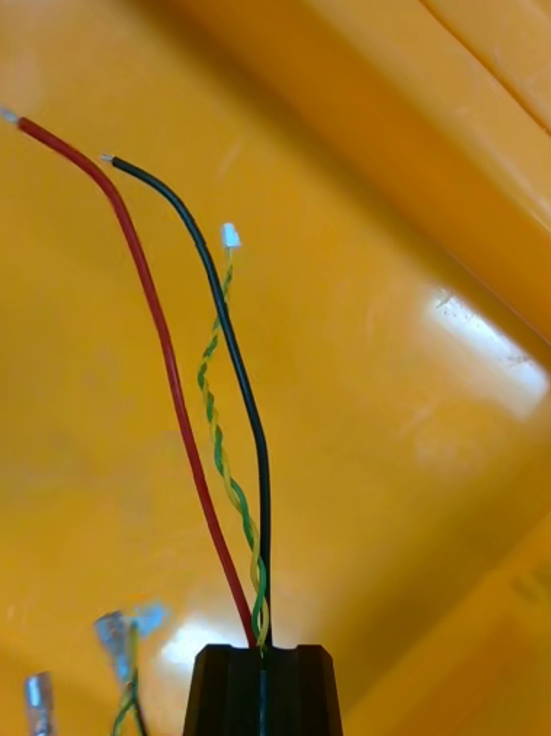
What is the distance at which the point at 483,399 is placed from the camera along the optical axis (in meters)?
0.213

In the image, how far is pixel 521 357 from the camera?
210 millimetres

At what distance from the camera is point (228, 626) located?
229mm

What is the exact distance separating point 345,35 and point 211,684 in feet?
0.410

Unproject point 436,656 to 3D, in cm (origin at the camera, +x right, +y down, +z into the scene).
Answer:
(6.7, 11.9, 23.3)

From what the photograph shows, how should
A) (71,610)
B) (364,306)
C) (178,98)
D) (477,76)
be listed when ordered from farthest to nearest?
(71,610)
(364,306)
(178,98)
(477,76)

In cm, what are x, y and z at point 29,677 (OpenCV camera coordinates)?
(-10.0, 12.6, 22.7)

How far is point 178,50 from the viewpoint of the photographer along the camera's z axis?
0.565 ft

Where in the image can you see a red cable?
(165,339)

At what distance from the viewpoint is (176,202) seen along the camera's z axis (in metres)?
0.183

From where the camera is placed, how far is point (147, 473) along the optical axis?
0.682ft

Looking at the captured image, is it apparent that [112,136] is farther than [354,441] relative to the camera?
No

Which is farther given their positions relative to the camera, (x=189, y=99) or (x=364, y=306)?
(x=364, y=306)

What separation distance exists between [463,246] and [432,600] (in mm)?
144

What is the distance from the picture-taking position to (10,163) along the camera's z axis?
176 millimetres

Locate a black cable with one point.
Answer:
(231, 354)

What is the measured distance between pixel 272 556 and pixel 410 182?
144 millimetres

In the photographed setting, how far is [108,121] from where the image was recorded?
17.5cm

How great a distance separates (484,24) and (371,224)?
7.8 cm
